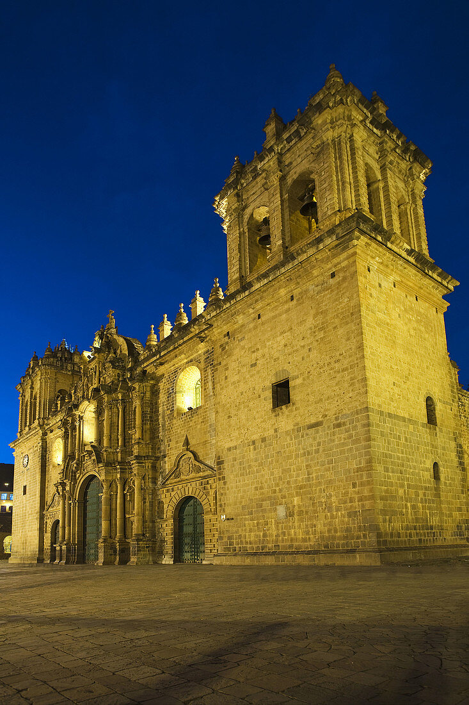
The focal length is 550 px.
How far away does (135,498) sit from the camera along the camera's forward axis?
2239 centimetres

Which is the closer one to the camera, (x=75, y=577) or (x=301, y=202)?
(x=75, y=577)

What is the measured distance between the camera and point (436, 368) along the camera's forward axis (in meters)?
17.0

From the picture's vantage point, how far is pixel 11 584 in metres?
13.0

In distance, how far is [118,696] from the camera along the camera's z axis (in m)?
3.14

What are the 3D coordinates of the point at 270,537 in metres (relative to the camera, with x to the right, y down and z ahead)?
(1.02, 5.26, 15.66)

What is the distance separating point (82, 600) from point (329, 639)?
204 inches

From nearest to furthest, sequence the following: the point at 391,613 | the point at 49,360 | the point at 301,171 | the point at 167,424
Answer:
1. the point at 391,613
2. the point at 301,171
3. the point at 167,424
4. the point at 49,360

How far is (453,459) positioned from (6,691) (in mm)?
15407

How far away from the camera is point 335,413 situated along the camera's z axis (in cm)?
1416

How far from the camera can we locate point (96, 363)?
2856cm

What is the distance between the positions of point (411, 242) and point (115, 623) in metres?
16.0

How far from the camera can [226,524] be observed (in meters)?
17.6

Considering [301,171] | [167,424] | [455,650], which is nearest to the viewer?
[455,650]

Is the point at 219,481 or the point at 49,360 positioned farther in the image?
the point at 49,360

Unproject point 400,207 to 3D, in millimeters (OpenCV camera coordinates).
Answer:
(5673, -4920, 18750)

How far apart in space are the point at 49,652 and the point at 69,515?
2592cm

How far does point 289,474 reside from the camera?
15328 mm

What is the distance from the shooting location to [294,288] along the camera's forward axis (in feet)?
53.9

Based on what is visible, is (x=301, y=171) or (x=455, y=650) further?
(x=301, y=171)

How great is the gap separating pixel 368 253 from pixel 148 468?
12.9 m

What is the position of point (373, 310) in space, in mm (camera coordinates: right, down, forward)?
(3717, -1122, 14719)

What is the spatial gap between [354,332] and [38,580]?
33.6 ft
